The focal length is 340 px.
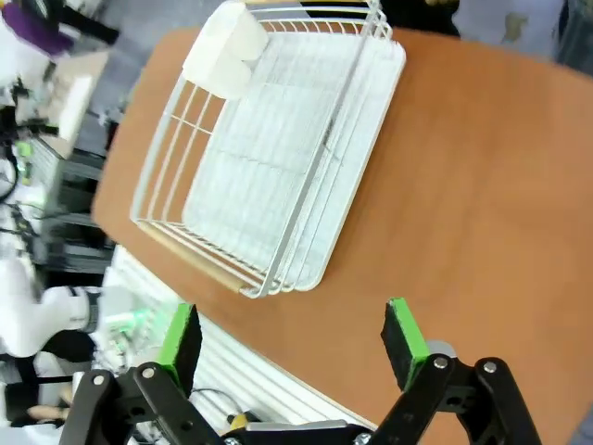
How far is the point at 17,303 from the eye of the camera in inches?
21.03

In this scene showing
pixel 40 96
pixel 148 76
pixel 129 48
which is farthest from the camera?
pixel 129 48

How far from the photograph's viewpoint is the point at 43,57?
114.08 inches

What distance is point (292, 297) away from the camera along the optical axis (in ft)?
1.69

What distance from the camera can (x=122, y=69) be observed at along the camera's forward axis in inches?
97.41

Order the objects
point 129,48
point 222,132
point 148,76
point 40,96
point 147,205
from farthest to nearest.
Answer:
point 129,48
point 40,96
point 148,76
point 147,205
point 222,132

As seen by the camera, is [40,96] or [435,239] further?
[40,96]

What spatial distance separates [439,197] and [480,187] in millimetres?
58

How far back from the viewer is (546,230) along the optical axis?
0.35m

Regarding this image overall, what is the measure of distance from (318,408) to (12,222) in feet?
7.28

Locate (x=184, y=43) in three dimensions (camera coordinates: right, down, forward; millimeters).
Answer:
(-300, -495, 773)

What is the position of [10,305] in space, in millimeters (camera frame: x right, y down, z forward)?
(-613, 162, 522)

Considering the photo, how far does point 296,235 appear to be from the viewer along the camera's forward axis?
0.51 meters

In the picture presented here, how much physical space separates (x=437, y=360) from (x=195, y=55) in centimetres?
55.8

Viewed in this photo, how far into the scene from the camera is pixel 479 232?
39.6cm

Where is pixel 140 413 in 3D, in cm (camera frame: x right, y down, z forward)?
(-6.0, 7.0, 10.7)

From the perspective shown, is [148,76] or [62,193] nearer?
[148,76]

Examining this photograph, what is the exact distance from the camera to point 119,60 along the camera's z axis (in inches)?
101.03

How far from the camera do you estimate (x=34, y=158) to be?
163.3 centimetres

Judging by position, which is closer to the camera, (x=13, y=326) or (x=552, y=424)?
(x=552, y=424)

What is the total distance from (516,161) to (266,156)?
1.310 feet

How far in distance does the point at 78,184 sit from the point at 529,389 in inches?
78.83

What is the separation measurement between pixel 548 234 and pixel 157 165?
76.3 centimetres
